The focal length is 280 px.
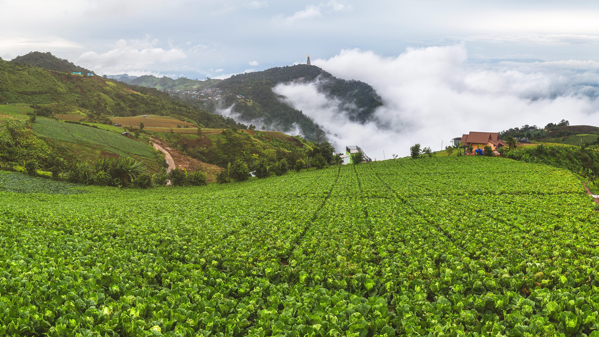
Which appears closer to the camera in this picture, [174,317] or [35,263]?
[174,317]

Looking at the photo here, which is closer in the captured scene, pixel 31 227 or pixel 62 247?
pixel 62 247

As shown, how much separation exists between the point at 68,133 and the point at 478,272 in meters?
84.3

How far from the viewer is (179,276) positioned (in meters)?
7.24

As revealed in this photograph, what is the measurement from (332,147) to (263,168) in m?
33.3

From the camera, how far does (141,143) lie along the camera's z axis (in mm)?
78000

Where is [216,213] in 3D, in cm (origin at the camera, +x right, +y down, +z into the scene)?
(-480, 257, 1603)

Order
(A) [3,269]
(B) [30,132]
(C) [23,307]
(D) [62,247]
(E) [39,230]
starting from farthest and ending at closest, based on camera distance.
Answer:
(B) [30,132]
(E) [39,230]
(D) [62,247]
(A) [3,269]
(C) [23,307]

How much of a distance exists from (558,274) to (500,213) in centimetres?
793

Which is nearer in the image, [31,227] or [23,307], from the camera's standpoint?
[23,307]

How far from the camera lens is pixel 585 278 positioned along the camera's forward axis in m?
6.45

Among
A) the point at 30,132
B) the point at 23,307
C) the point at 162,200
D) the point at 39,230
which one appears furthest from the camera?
the point at 30,132

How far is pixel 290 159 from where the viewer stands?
261 ft

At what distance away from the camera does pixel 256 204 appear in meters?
19.2

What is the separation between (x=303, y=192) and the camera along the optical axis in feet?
81.9

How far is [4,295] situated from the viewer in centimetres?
566

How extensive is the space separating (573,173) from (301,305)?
47427mm

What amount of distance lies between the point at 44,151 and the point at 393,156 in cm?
6779

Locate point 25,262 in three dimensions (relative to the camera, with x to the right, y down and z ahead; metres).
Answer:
(-6.97, 2.40, 7.05)

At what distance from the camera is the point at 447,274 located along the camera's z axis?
22.9 ft

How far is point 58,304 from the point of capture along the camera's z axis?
5543 millimetres

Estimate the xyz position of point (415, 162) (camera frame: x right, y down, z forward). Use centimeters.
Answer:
(2043, -105, 4872)

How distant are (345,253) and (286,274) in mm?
2397
